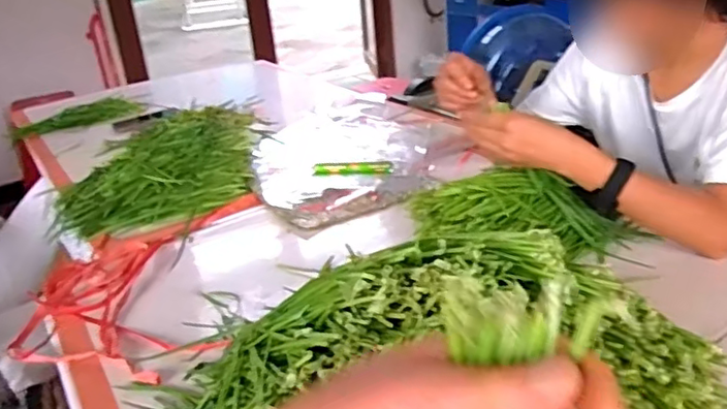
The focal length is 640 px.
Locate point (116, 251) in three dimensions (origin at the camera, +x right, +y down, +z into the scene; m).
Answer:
(-0.352, 0.067, 0.915)

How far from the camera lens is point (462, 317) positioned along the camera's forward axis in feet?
0.72

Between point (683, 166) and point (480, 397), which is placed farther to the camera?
point (683, 166)

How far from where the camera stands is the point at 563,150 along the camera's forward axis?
797 mm

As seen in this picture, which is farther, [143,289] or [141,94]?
[141,94]

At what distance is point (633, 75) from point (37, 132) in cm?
133.2

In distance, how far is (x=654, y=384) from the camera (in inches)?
19.61

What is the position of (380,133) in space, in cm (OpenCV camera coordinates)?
(3.4, -14.2, 128.7)

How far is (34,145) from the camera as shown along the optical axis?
59.14 inches

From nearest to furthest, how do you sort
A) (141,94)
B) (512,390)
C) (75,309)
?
(512,390) → (75,309) → (141,94)

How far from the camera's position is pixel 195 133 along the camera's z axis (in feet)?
3.71

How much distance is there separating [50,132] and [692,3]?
1.35 meters

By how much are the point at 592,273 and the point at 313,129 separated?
0.88 m

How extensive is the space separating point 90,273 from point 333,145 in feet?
1.74

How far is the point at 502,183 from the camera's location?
2.723ft

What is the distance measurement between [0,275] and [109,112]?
0.52m

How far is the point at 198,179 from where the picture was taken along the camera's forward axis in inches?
42.56

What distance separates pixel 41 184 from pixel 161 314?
0.62 m

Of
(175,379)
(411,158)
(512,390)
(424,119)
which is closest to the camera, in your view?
(512,390)

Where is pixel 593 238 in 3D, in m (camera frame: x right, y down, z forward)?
(0.303, 0.044, 0.848)

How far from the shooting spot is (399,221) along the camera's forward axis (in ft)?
3.25

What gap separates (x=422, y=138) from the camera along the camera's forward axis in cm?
126.3

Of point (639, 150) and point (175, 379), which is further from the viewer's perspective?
point (639, 150)
